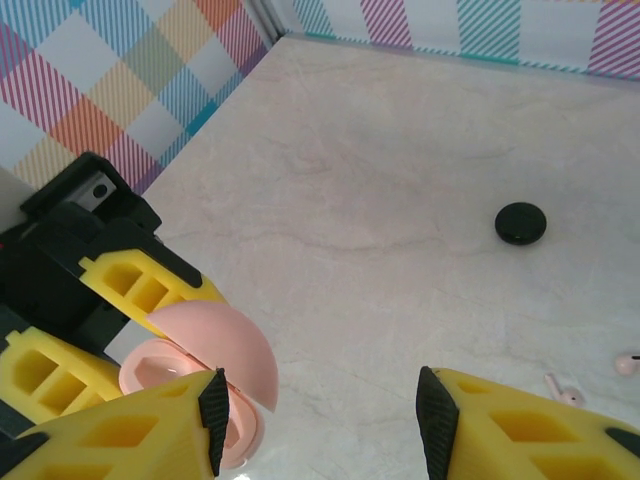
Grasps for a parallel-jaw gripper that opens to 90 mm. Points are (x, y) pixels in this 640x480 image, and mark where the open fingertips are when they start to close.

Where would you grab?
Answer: [[485, 225], [556, 229]]

